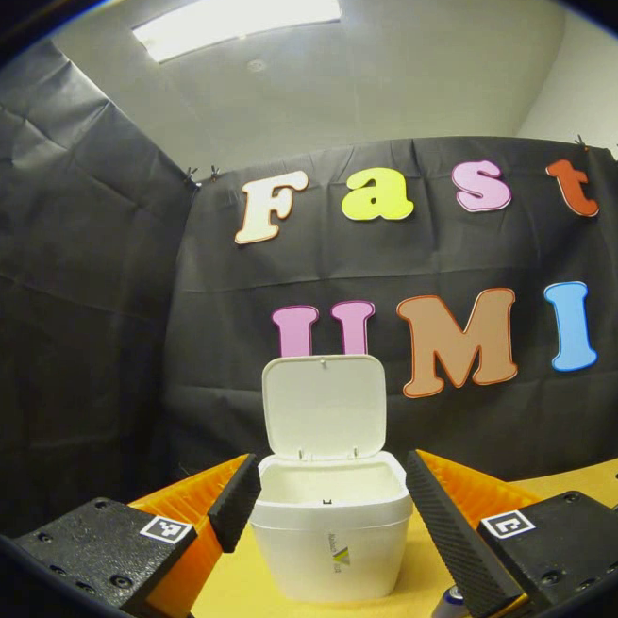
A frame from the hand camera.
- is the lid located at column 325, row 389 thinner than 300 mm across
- yes
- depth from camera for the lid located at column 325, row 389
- about 0.441 m
